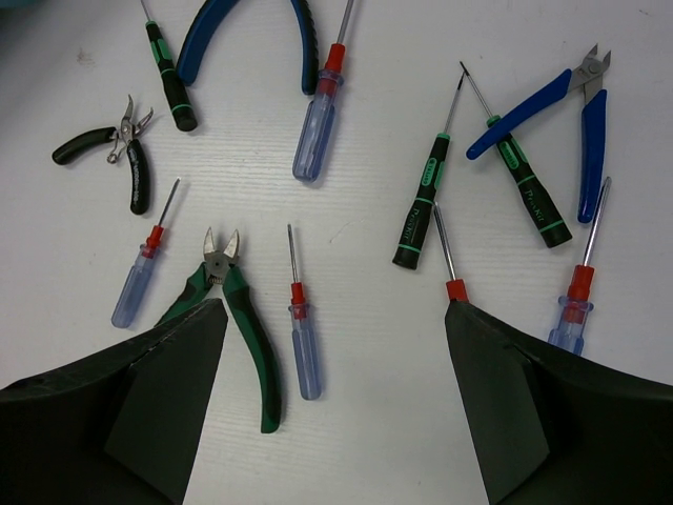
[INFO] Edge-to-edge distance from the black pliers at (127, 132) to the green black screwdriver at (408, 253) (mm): 196mm
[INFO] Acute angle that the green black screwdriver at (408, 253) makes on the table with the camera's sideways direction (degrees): 71°
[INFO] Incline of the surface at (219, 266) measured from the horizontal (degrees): 3°
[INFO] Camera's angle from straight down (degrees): 10°
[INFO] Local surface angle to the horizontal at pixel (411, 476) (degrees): 0°
